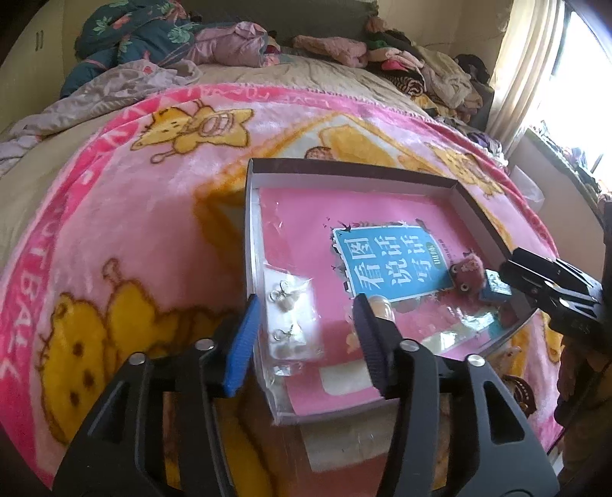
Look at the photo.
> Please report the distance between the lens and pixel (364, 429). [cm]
11.0 centimetres
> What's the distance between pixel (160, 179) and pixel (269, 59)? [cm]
98.6 centimetres
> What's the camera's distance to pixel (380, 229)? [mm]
238 millimetres
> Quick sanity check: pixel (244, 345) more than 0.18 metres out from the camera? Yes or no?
no
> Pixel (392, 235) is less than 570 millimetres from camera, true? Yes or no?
yes
